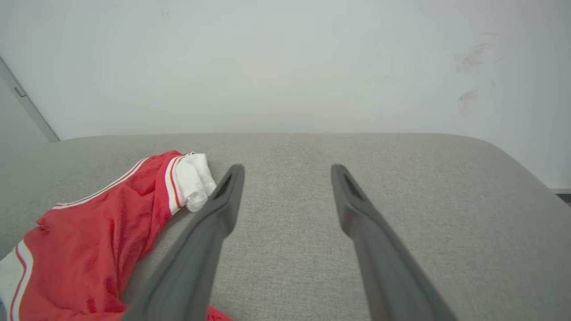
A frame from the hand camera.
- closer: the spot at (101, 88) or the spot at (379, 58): the spot at (379, 58)
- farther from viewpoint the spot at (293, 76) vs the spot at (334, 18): the spot at (293, 76)
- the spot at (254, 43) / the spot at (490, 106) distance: 62.2 cm
